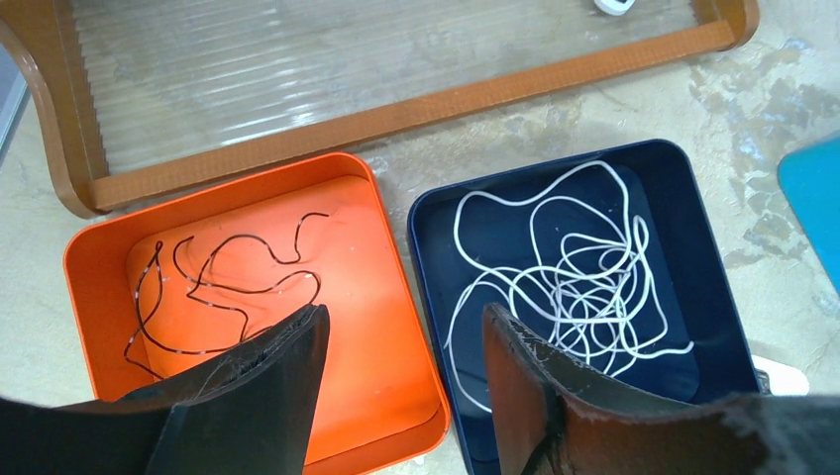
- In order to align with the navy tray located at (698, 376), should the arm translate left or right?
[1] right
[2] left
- [1]
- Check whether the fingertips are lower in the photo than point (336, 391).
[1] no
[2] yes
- [1]
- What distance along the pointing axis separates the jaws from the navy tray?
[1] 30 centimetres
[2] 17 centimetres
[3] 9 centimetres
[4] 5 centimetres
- [4]
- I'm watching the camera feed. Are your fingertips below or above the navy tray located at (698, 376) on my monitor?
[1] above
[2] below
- [1]
